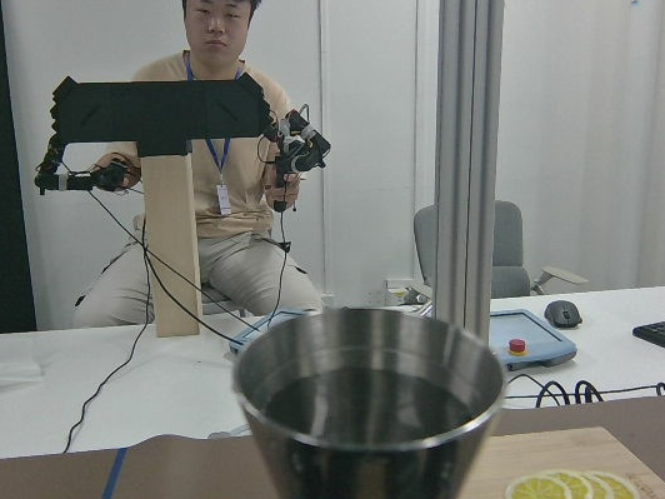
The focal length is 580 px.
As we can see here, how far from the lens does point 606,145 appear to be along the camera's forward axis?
268.9 centimetres

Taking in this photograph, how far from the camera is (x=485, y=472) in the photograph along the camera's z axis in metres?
0.593

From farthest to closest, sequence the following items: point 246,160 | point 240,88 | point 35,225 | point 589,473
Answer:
point 35,225
point 246,160
point 240,88
point 589,473

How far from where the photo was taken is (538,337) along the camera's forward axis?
116.0cm

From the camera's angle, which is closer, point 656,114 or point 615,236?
point 656,114

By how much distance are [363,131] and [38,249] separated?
4.884 ft

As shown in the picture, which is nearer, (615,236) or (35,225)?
(35,225)

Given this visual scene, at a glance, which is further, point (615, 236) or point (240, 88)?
point (615, 236)

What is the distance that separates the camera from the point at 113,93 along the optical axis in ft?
3.743

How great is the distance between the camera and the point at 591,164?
109.85 inches

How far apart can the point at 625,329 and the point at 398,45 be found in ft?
5.536

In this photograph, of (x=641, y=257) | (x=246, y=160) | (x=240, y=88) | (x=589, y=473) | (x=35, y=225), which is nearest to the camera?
(x=589, y=473)

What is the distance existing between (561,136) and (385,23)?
100.6 cm

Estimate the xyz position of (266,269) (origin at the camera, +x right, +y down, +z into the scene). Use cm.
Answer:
(-17.7, 5.4, 156.3)

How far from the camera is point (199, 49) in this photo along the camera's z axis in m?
1.612

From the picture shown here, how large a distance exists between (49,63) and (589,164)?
8.025ft

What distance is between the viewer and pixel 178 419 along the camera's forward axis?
3.079 ft

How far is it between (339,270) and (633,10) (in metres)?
1.702

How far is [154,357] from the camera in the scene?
46.10 inches

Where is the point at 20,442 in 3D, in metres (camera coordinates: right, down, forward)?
(-0.475, 0.294, 0.877)

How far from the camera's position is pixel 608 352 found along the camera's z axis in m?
1.160

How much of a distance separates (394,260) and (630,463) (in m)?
2.176

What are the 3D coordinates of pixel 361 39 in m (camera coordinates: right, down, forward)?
(0.127, -0.908, 2.495)
